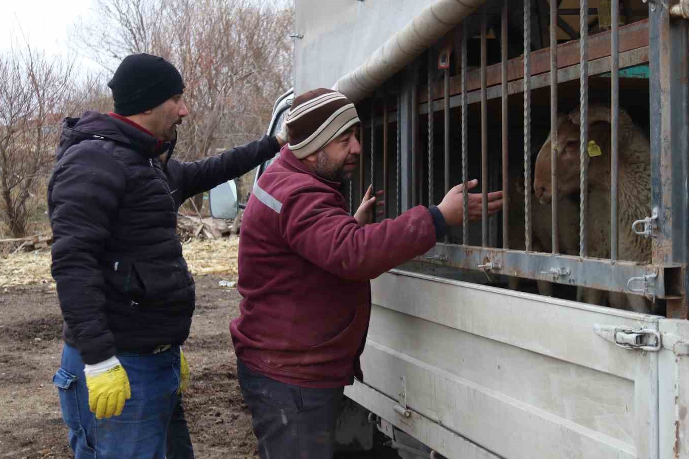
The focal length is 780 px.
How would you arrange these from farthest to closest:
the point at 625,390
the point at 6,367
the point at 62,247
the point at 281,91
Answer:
the point at 281,91, the point at 6,367, the point at 62,247, the point at 625,390

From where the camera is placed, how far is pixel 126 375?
277cm

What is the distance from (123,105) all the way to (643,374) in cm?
214

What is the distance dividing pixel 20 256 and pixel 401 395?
13.4 m

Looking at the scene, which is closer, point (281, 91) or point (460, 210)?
point (460, 210)

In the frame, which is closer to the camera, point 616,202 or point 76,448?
point 616,202

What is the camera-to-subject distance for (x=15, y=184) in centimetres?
1792

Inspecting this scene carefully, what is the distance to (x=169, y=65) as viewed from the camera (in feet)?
10.1

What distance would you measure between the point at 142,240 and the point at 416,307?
3.63ft

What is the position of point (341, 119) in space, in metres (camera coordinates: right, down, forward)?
(-0.01, -0.40, 2.85)

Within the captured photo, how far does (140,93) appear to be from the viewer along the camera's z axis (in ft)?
9.94

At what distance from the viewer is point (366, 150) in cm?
415

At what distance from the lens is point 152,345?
3.01 m

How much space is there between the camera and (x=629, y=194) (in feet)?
10.2

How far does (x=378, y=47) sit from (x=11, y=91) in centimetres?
1740

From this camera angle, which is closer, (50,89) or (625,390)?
(625,390)

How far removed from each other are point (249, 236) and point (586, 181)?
3.99ft

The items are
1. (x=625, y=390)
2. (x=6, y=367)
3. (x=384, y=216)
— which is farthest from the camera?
(x=6, y=367)

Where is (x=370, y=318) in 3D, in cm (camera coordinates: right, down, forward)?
(11, 39, 339)

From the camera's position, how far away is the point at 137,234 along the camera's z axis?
2.97 m

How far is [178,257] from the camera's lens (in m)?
3.15

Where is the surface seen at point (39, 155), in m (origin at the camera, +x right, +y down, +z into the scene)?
(-7.21, -1.76, 18.25)

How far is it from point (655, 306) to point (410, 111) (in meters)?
1.43
